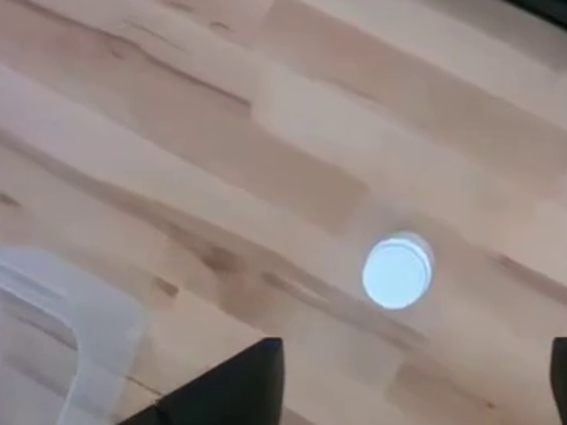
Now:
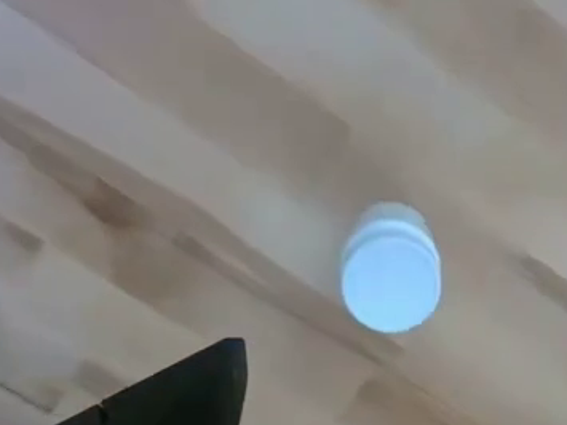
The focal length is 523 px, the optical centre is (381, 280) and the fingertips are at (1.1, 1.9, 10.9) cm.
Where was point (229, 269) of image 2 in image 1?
[297, 292]
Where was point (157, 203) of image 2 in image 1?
[248, 253]
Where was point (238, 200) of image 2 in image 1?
[300, 244]
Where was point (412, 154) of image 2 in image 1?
[413, 197]
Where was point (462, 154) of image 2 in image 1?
[446, 192]
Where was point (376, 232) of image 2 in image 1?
[393, 253]
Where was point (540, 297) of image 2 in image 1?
[518, 286]
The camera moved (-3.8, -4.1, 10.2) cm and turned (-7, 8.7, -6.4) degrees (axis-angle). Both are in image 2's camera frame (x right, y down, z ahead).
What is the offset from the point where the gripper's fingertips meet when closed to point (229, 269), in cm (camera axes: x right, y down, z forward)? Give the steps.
Same point in image 1: (297, 292)
Lens distortion: small
Without the rotation = (297, 292) rotated by (7, -8.7, 6.4) degrees = (215, 213)
Shift in y = 213 - 269 = -56 px
Pixels from centre = 213 - 280 = -67 px
Depth = (focal length * move down - pixels from centre * move ahead) / shift = (523 * (-4.1) - (-67) * 10.2) / (-56) = (-2144.3 - (-683.4)) / (-56) = -1460.9 / (-56) = 26.1 cm
Right of the camera = (x - centre x) * depth / focal length = (229 - 381) * 26.1 / 523 = -7.6 cm
Down from the camera = (y - centre y) * depth / focal length = (269 - 280) * 26.1 / 523 = -0.5 cm
Offset = (right, down, depth) - fingertips = (-7.6, -0.5, 26.1) - (1.1, 1.9, 10.9) = (-8.7, -2.4, 15.2) cm
Would the fingertips close on that exact spot? no
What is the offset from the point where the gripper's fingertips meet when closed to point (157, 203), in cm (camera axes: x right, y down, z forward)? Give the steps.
Same point in image 1: (248, 253)
Lens distortion: small
Without the rotation = (248, 253) rotated by (7, -8.7, 6.4) degrees = (164, 165)
Shift in y = 165 - 203 = -38 px
Pixels from centre = 165 - 280 = -115 px
Depth = (focal length * move down - pixels from centre * move ahead) / shift = (523 * (-4.1) - (-115) * 10.2) / (-38) = (-2144.3 - (-1173)) / (-38) = -971.3 / (-38) = 25.6 cm
Right of the camera = (x - centre x) * depth / focal length = (157 - 381) * 25.6 / 523 = -11.0 cm
Down from the camera = (y - centre y) * depth / focal length = (203 - 280) * 25.6 / 523 = -3.8 cm
Offset = (right, down, depth) - fingertips = (-11.0, -3.8, 25.6) - (1.1, 1.9, 10.9) = (-12.1, -5.7, 14.7) cm
Would the fingertips close on that exact spot? no
